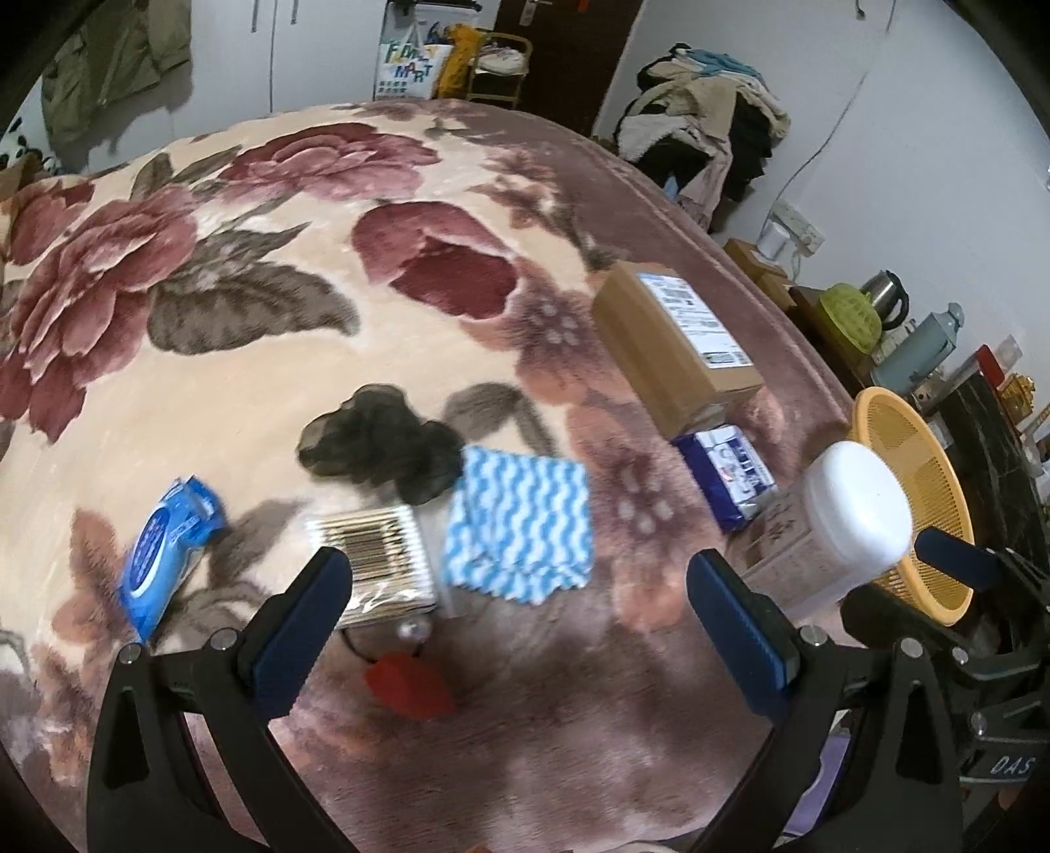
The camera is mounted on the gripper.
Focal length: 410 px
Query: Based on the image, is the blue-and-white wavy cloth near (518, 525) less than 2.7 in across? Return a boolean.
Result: False
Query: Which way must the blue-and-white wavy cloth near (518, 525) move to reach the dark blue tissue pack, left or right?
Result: Right
